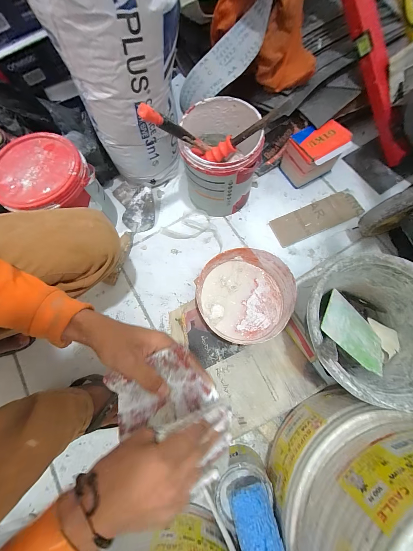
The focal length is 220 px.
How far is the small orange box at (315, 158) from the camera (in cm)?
59.2
